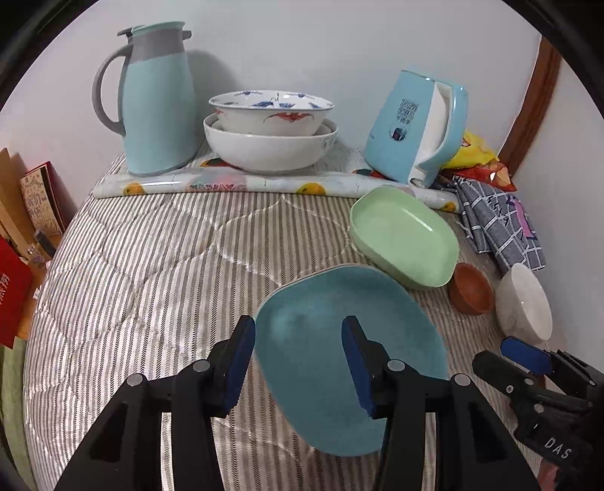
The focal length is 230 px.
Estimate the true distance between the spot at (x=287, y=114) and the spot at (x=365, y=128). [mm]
268mm.
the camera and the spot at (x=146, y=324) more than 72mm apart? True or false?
True.
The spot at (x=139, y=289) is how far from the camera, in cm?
19.2cm.
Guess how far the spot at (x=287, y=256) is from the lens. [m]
0.242m.
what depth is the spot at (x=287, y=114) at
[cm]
23.0cm.
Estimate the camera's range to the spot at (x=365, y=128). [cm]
41.7cm.
